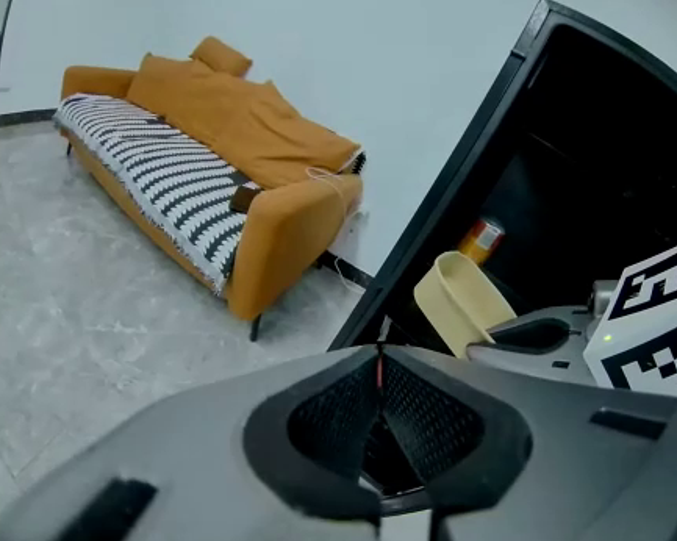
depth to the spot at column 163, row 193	60.9 centimeters
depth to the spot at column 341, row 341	46.2 centimeters
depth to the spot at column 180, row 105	90.4 centimeters
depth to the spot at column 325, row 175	77.3 centimeters
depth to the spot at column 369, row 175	96.5 centimeters
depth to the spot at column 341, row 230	115.8 centimeters
